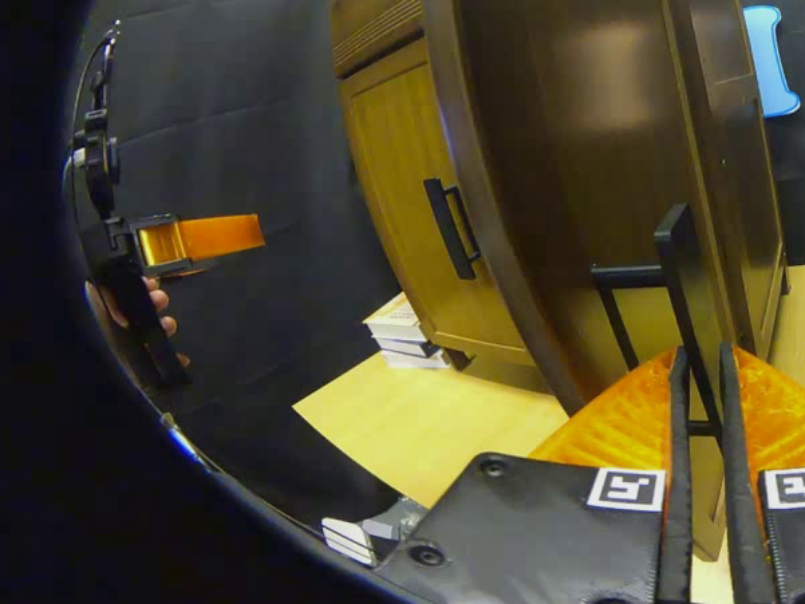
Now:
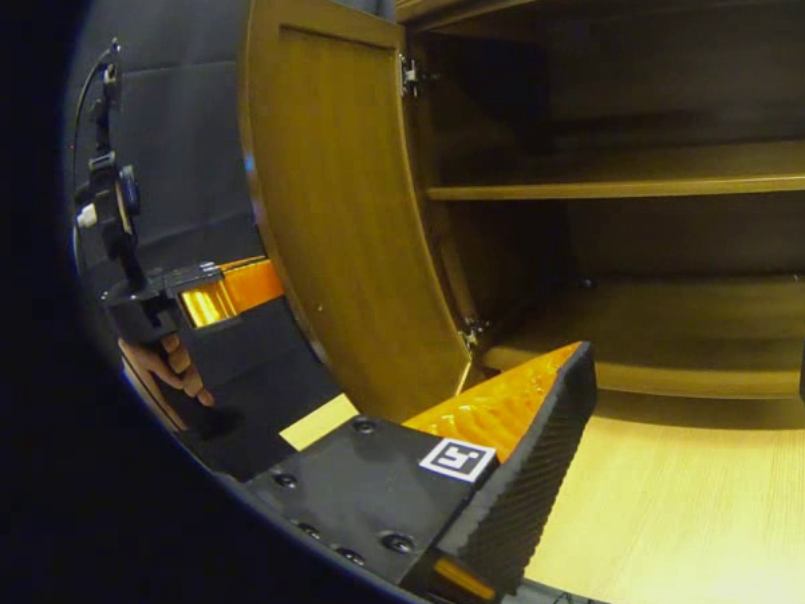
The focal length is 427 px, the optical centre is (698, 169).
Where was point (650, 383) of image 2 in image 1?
hidden
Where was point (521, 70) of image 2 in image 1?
hidden
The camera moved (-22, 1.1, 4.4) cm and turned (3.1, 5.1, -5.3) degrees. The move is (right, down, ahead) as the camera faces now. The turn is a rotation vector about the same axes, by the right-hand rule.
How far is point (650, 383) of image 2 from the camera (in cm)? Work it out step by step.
Same point in image 1: hidden, so can't triangulate
Depth ≈ 46.8 cm
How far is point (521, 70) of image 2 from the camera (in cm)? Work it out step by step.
Same point in image 1: hidden, so can't triangulate
Depth ≈ 63.5 cm
